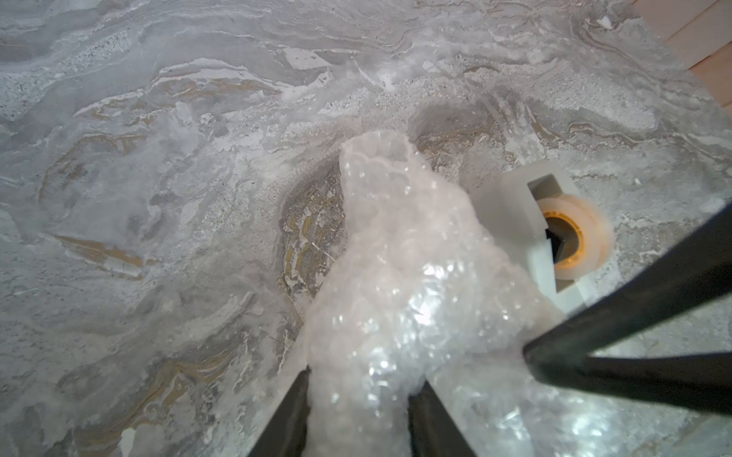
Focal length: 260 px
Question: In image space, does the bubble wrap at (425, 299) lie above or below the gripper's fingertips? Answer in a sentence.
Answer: In the shot, the bubble wrap at (425, 299) is above the gripper's fingertips.

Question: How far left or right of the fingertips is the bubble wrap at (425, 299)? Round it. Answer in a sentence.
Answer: To be in line with the bubble wrap at (425, 299), the fingertips should slide 2 centimetres right.

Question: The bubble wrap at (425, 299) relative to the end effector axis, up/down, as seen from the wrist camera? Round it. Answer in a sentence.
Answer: From the hand camera's perspective, the bubble wrap at (425, 299) is offset from the gripper centerline by 3 centimetres up.

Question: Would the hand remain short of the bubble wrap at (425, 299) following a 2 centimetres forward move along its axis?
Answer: no

